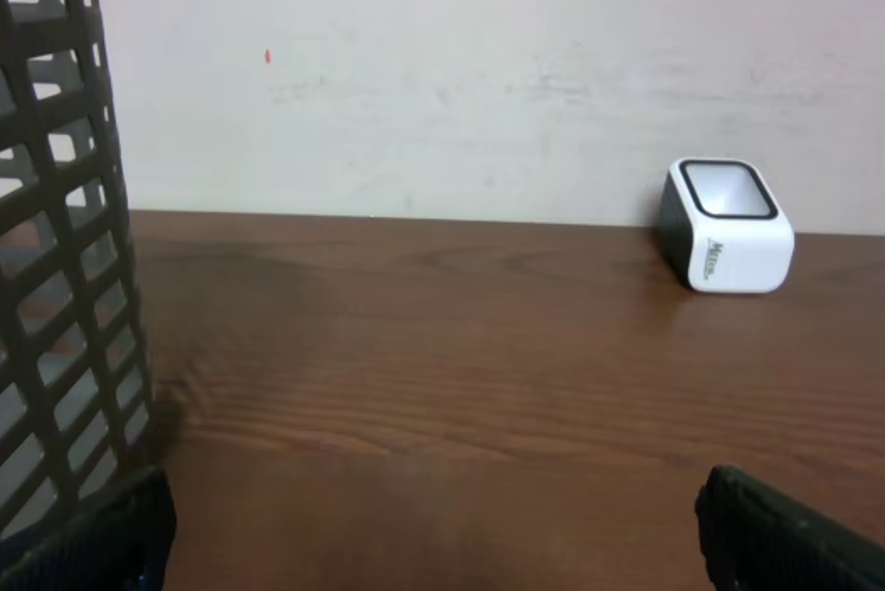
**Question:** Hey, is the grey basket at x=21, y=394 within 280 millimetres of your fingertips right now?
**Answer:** Yep

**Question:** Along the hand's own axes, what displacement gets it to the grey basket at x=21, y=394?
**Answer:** Left: 139 millimetres / down: 36 millimetres / forward: 81 millimetres

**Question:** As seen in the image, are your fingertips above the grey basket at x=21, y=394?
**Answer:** Nope

